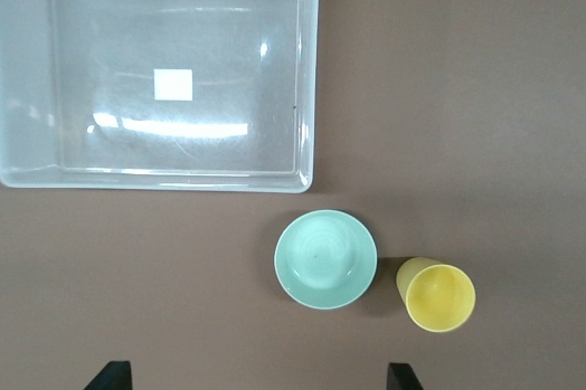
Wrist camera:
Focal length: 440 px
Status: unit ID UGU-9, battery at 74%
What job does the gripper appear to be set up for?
Probably picking up or sorting dishes

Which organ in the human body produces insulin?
The pancreas

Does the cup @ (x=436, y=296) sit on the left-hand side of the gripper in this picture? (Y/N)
N.

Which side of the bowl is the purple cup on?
The cup is yellow, not purple; it's on the right.

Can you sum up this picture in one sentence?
A mint-green bowl and a yellow cup sit on a brown surface near a clear plastic bin, with two dark gripper tips at the bottom edge.

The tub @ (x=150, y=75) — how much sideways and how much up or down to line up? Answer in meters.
Left: 0.152 metres, up: 0.209 metres.

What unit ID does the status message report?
UGU-9

